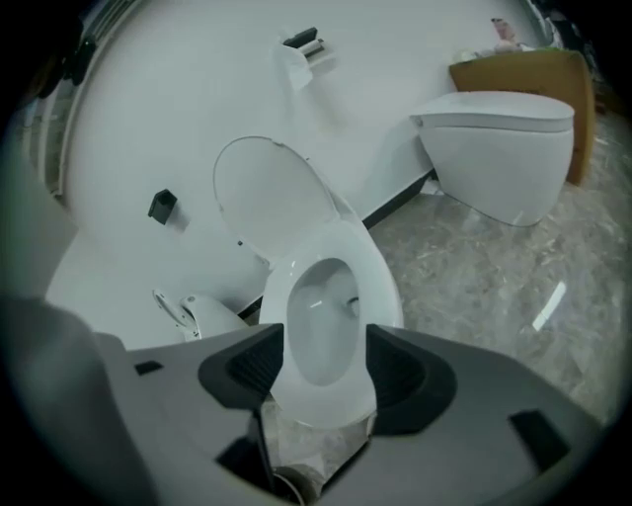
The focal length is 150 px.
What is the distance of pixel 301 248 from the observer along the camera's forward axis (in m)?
0.46

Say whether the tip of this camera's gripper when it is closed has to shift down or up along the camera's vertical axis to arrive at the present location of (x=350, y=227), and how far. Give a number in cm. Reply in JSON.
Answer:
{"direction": "up", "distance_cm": 10.8}

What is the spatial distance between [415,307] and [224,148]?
0.91 metres

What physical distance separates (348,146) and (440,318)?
2.923 feet

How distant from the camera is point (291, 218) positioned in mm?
489

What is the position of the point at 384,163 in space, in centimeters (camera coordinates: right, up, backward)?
(37.1, 50.4, -75.9)

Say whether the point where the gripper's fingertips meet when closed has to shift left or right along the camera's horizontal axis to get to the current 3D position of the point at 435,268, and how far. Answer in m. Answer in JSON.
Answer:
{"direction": "right", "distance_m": 0.507}

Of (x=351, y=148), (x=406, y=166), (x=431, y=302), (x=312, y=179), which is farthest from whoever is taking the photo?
(x=406, y=166)

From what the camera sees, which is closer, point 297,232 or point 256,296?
point 297,232

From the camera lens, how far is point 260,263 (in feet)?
3.33

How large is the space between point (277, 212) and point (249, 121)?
549 millimetres

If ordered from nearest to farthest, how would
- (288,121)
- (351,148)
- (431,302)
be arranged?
(431,302), (288,121), (351,148)

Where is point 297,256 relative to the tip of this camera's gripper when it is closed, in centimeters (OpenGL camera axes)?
(-6.5, 3.3, -35.2)

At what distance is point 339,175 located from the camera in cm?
77.3

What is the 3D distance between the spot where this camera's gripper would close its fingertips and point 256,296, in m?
1.27

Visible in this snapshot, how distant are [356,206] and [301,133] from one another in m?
0.51

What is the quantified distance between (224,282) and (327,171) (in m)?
1.10

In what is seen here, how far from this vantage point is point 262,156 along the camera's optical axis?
40.4cm

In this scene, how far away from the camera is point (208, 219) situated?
2.570 feet

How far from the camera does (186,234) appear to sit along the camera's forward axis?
799mm

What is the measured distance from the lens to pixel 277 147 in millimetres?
393

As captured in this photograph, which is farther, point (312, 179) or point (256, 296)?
point (256, 296)

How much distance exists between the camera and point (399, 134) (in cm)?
66.9

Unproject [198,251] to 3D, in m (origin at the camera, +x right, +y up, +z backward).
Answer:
(-0.866, -0.011, -0.883)

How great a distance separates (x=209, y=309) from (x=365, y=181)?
4.152 ft

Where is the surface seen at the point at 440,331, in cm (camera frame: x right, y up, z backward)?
(42.6, -29.0, -40.4)

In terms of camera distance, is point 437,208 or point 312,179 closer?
point 312,179
